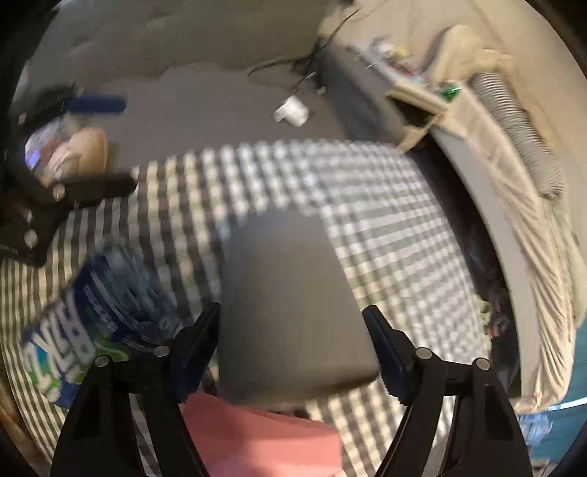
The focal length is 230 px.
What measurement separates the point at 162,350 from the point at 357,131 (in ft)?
2.18

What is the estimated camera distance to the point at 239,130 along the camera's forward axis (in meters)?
0.47

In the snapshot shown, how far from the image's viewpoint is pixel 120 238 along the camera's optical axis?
130 mm

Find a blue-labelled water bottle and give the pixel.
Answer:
(98,316)

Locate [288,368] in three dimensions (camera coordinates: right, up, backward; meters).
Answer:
(-0.002, -0.041, -0.069)

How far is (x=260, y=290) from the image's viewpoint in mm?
92

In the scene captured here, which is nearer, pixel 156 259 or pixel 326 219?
pixel 156 259

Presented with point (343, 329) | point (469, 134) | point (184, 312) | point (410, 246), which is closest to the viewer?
point (343, 329)

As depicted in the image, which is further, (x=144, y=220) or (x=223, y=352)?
(x=144, y=220)

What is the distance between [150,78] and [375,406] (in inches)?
35.87

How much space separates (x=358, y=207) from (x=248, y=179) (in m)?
0.10

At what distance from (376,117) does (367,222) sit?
1.516ft

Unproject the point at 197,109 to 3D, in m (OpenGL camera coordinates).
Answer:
(-0.242, 0.345, -0.457)

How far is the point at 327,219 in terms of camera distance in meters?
0.19

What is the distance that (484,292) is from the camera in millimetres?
977

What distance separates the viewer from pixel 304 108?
20.99 inches

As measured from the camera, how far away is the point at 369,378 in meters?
0.07

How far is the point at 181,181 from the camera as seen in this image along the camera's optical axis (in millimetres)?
161
